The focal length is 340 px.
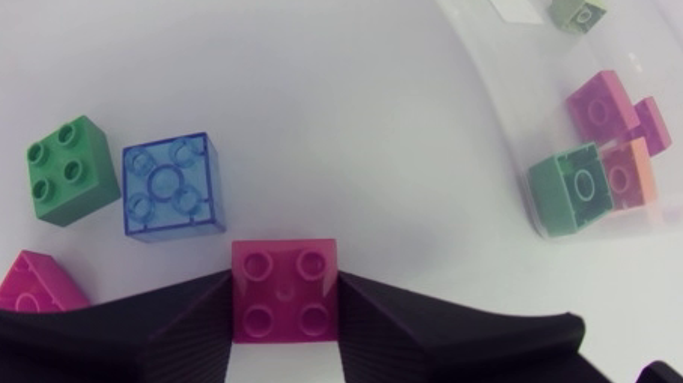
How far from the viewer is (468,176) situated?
0.137 meters

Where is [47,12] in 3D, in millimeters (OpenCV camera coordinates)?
(-174, -112, 128)

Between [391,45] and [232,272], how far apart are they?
121 millimetres

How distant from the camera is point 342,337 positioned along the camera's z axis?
3.50 inches

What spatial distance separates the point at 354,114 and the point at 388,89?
0.069ft

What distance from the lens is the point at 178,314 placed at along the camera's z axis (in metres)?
0.052

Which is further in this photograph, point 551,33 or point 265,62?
point 551,33

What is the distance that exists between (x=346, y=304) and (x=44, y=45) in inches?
7.89

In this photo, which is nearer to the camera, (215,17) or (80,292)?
(80,292)

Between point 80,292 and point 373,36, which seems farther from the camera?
point 373,36

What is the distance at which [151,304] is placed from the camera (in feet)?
0.183

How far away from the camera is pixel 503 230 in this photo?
13.3 cm

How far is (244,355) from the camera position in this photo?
10.6cm

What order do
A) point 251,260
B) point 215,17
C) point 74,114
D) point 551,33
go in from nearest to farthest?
point 251,260, point 74,114, point 215,17, point 551,33

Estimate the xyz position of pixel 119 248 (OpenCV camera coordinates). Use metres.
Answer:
(-0.082, 0.022, 0.107)

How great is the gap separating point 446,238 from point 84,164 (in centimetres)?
13.7

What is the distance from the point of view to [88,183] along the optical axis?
0.308 feet

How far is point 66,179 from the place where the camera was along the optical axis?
0.091 metres

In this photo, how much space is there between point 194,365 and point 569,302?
0.158 m

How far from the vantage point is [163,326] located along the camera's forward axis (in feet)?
0.149

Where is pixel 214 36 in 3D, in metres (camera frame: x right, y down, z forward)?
(-0.056, -0.071, 0.136)

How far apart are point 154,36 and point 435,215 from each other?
14.9cm

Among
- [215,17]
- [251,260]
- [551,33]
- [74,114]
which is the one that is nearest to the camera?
[251,260]
